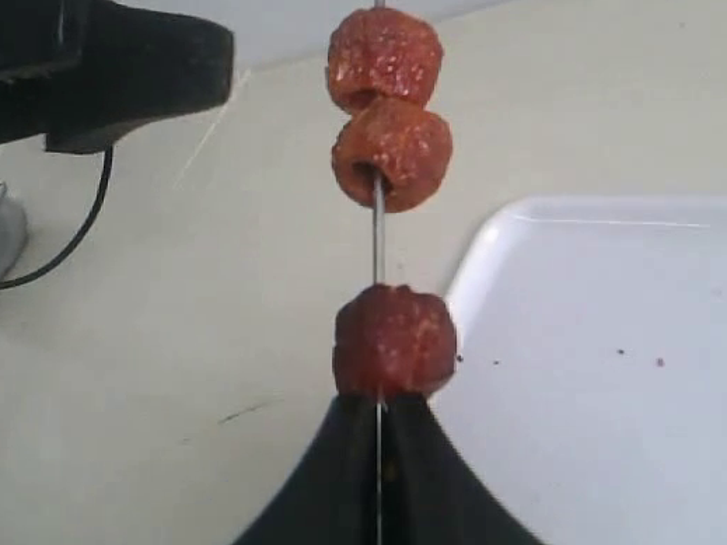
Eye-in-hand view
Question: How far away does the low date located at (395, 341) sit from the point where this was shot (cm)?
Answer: 10.9

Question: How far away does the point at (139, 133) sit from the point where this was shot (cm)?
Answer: 106.4

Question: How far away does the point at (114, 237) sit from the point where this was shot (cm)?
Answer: 86.9

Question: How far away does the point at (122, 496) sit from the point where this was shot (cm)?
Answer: 51.2

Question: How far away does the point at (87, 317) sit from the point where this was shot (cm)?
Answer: 77.5

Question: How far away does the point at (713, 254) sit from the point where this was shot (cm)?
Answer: 28.4

